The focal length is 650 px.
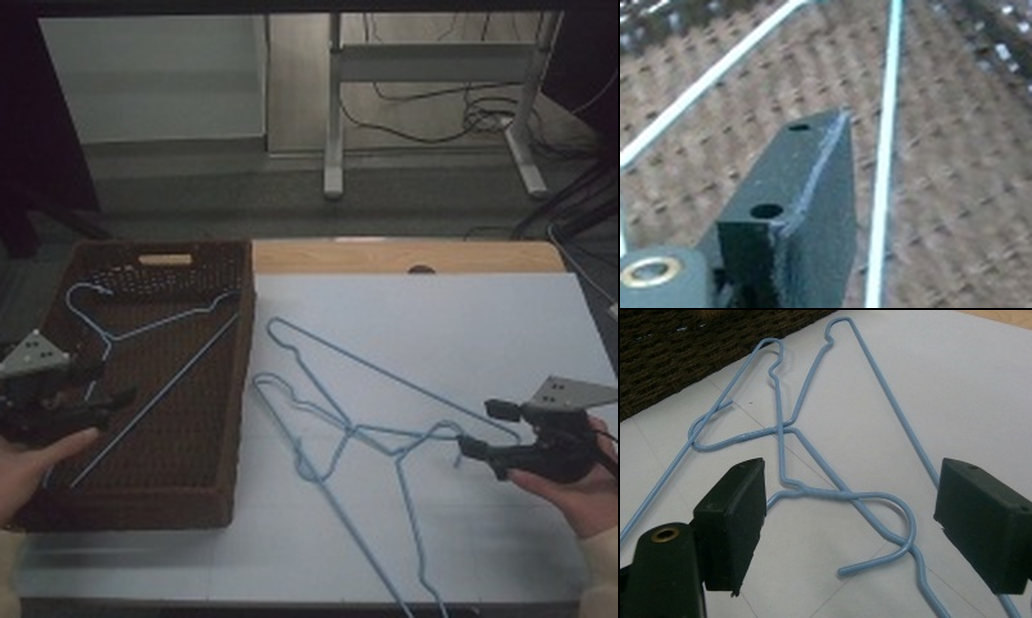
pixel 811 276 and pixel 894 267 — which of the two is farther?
pixel 894 267

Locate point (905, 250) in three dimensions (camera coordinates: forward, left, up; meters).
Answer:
(0.264, -0.033, -0.040)

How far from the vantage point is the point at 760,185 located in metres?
0.091

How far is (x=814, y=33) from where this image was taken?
0.348m

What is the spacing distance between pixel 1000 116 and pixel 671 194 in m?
0.151

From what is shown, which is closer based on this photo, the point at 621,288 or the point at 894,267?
the point at 621,288

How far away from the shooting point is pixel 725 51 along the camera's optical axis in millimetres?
347

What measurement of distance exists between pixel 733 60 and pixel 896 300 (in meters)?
0.154

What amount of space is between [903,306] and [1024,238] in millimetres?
59

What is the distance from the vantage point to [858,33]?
1.132ft

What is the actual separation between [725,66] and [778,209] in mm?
260

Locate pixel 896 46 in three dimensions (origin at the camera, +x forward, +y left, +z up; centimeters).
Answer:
(33.1, -3.7, 5.4)

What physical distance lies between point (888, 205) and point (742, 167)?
0.068 meters

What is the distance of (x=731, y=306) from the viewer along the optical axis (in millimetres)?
81

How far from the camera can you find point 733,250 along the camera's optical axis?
8.2 cm

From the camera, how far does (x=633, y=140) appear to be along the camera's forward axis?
1.041ft

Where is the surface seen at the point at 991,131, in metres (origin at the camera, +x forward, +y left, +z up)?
(0.295, -0.077, 0.011)

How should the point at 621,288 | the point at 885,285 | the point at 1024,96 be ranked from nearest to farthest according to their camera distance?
the point at 621,288 → the point at 885,285 → the point at 1024,96

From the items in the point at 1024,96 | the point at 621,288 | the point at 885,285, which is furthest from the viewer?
the point at 1024,96

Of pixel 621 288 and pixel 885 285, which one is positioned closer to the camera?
pixel 621 288

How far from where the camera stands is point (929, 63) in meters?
0.326

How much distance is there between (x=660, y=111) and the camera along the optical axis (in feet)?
1.073

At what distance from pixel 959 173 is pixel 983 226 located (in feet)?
0.097
